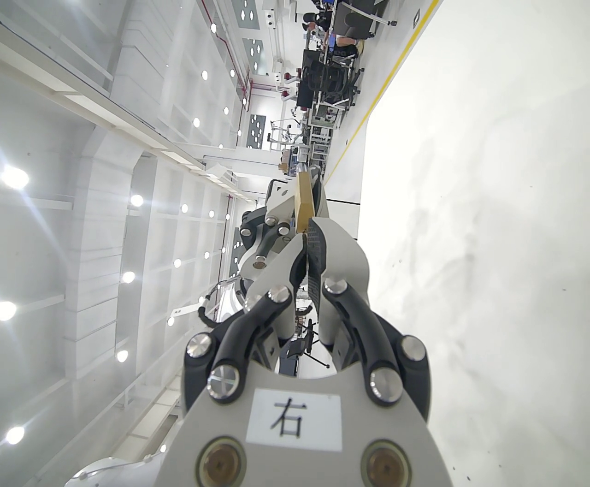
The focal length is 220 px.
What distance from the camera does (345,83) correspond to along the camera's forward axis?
411.7 centimetres

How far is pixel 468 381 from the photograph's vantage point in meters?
0.171

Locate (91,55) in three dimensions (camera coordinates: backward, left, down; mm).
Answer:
(-2483, 2679, -2251)

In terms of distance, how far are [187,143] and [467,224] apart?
5.250 meters

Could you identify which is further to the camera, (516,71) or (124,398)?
(124,398)

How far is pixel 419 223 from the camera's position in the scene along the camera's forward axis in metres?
0.275

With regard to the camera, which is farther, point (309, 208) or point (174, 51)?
point (174, 51)

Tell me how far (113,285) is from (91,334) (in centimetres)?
72.2

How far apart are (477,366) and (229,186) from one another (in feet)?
19.983

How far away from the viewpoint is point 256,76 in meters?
5.985

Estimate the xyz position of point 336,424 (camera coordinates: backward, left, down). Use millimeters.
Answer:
(-48, -9, 44)

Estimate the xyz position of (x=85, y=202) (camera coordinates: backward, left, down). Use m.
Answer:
(-2.690, 2.804, -0.380)

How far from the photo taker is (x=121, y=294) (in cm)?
345.3

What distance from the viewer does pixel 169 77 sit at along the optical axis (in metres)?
3.629

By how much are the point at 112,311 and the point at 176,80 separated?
4.032 meters

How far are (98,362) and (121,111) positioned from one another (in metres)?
3.594

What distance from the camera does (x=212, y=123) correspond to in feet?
17.583

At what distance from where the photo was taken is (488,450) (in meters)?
0.140

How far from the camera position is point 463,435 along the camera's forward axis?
166 mm

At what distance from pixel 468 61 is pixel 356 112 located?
4154 millimetres

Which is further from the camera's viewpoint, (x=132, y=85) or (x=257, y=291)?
(x=132, y=85)

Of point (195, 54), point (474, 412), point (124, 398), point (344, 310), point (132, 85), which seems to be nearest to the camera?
point (344, 310)

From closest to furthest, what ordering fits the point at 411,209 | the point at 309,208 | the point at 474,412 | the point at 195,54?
the point at 309,208 < the point at 474,412 < the point at 411,209 < the point at 195,54
